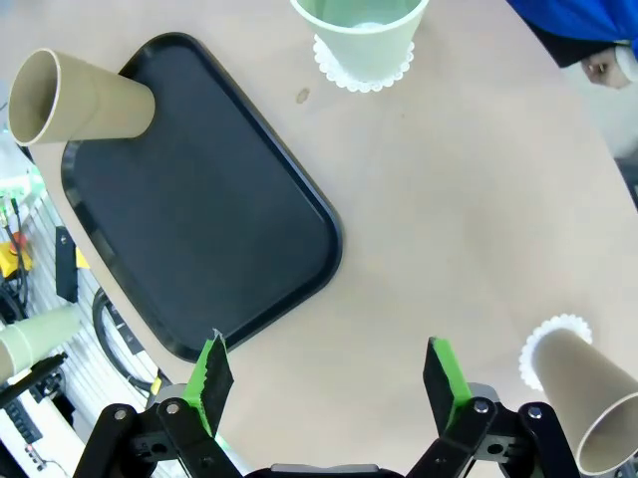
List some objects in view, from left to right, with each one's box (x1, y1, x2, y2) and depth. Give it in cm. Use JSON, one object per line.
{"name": "light green cup", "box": [0, 305, 81, 383], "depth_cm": 46.2}
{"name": "beige cup", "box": [8, 49, 155, 146], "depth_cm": 26.9}
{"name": "black tray", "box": [62, 33, 341, 360], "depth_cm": 37.1}
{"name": "white scalloped coaster", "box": [313, 35, 415, 93], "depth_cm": 32.2}
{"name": "white scalloped coaster", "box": [519, 314, 593, 391], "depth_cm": 33.1}
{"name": "beige cup", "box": [532, 330, 638, 475], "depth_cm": 21.0}

